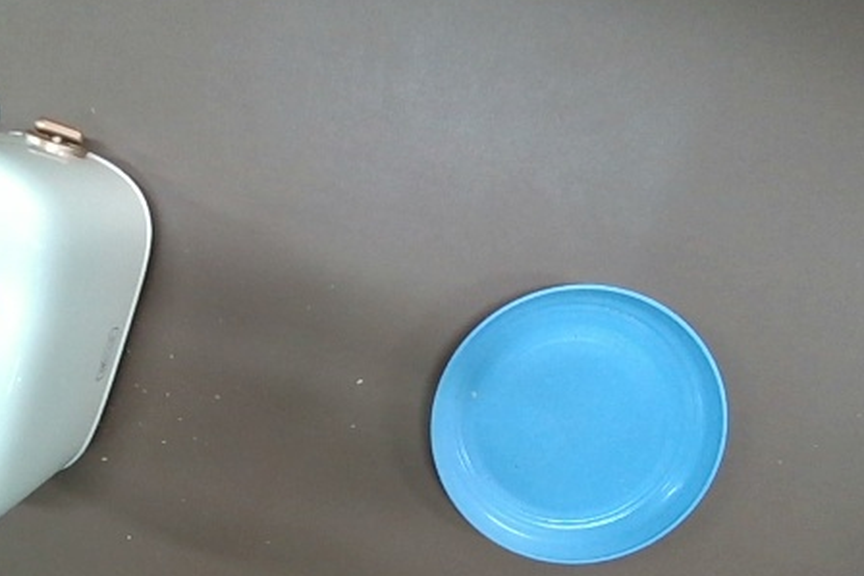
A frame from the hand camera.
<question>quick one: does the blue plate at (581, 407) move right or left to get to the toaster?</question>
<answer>Left</answer>
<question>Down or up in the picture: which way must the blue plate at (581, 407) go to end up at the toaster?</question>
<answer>Up</answer>
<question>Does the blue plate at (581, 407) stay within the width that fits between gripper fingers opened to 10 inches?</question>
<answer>Yes</answer>
